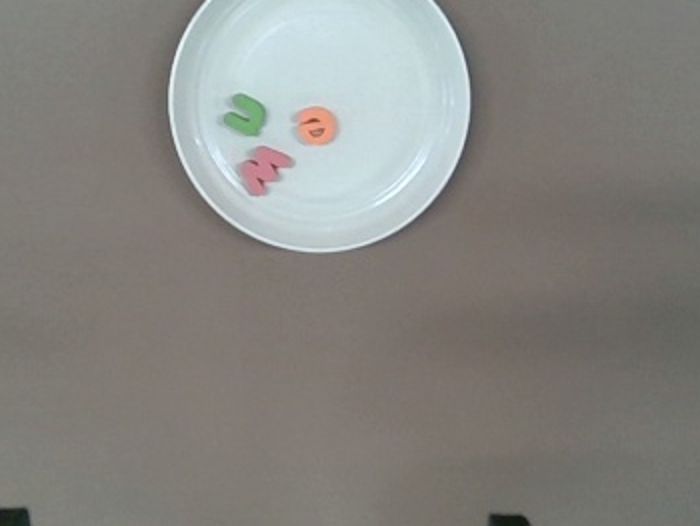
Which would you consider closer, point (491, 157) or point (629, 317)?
point (491, 157)

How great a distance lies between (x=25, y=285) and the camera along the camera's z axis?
570 millimetres

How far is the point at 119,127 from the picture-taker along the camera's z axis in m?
0.534

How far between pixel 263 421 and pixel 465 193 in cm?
23.7

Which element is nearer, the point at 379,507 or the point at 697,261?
the point at 697,261

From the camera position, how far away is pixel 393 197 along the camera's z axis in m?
0.544

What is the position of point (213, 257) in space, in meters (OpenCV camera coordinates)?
(-0.101, -0.005, 0.566)

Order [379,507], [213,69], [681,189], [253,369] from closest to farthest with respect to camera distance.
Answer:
[213,69]
[681,189]
[253,369]
[379,507]

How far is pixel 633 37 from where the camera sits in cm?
52.3

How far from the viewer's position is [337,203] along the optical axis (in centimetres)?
54.9

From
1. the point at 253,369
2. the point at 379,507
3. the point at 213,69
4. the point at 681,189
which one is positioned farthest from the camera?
the point at 379,507

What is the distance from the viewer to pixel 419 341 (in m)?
0.590

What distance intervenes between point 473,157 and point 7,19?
0.332 m

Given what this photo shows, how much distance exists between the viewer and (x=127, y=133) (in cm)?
53.5

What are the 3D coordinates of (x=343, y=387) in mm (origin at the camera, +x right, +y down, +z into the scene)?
(-6, 96, 602)

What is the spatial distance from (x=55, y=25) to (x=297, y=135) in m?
0.179

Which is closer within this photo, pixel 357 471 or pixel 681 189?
pixel 681 189

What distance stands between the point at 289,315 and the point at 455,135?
18.1 centimetres

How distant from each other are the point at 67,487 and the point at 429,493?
11.66 inches

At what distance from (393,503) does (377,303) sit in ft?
0.578

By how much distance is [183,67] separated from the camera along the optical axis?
1.642 ft

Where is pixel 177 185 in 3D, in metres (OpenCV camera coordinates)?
(-0.124, -0.056, 0.548)

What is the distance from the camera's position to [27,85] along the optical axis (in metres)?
0.523
